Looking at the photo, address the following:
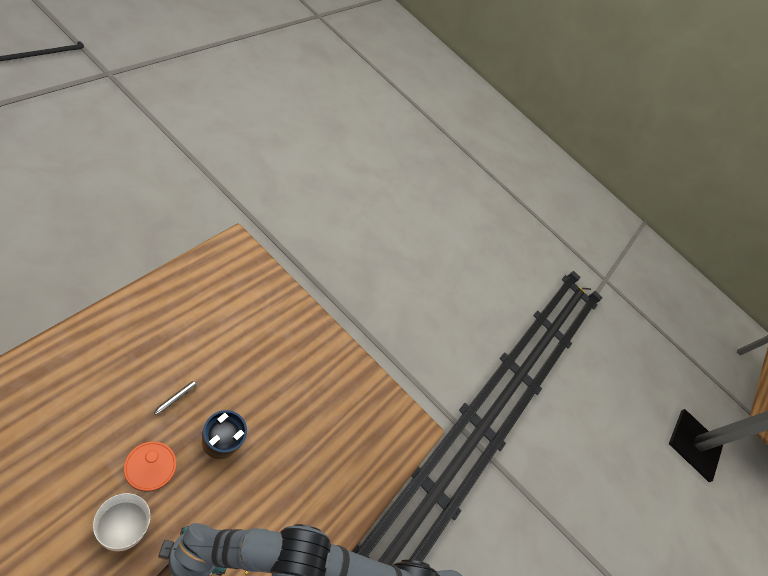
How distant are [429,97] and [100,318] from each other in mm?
3333

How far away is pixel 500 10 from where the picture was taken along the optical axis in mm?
4278

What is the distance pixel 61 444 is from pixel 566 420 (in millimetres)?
2552

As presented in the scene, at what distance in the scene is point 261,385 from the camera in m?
1.59

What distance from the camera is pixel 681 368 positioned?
12.008ft

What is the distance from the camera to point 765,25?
334.2 cm

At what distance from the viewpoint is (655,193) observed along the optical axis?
4276 mm

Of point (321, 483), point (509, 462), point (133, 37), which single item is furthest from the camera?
point (133, 37)

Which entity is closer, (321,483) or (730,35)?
(321,483)

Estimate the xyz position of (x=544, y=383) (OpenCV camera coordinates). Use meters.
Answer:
(0.945, 0.562, 3.118)

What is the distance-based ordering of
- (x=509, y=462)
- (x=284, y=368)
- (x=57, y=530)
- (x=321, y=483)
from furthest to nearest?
(x=509, y=462) → (x=284, y=368) → (x=321, y=483) → (x=57, y=530)

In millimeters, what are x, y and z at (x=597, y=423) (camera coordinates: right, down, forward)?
(1256, 797, 3114)

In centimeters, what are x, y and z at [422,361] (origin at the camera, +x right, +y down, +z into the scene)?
(20.9, 39.8, 286.8)

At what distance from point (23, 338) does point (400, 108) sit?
112.92 inches

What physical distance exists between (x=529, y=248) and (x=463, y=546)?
80.60 inches

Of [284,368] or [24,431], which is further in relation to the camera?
[284,368]

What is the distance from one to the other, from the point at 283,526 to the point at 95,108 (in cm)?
256.9

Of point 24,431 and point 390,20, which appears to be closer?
point 24,431

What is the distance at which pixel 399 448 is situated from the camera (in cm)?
165.8

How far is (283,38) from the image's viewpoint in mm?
3871

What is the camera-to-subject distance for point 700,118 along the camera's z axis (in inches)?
150.30

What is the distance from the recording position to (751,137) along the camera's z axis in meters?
3.69

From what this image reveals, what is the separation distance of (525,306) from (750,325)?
2.23 m
